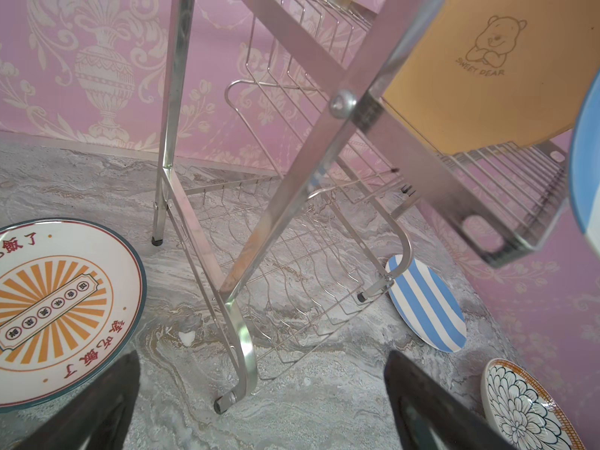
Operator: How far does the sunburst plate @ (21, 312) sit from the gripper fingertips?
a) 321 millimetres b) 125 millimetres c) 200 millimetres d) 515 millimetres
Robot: a
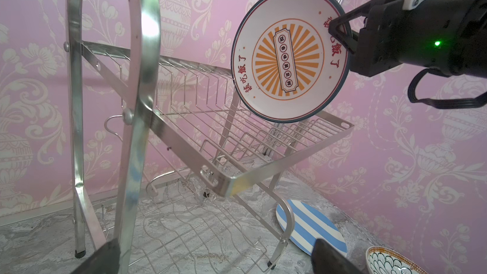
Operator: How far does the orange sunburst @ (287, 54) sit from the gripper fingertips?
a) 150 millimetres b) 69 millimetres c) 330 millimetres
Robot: c
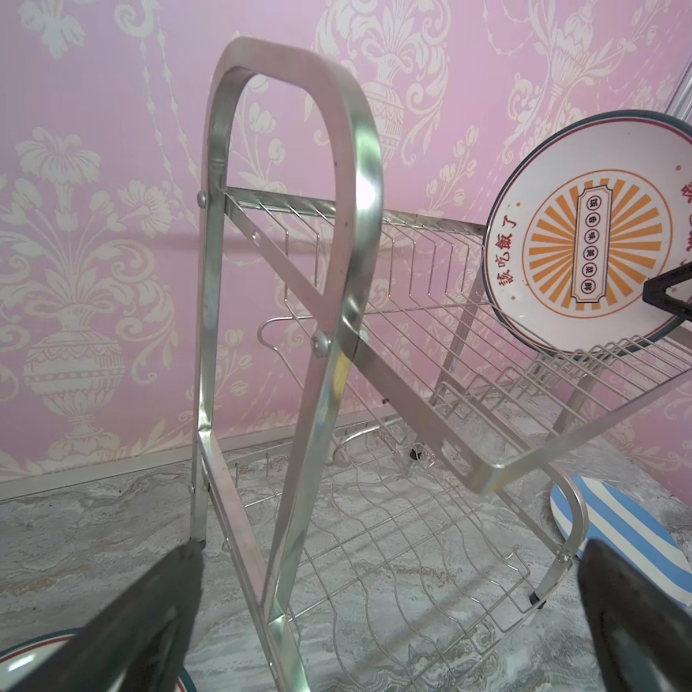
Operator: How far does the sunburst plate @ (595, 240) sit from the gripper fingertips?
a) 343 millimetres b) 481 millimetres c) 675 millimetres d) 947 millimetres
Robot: a
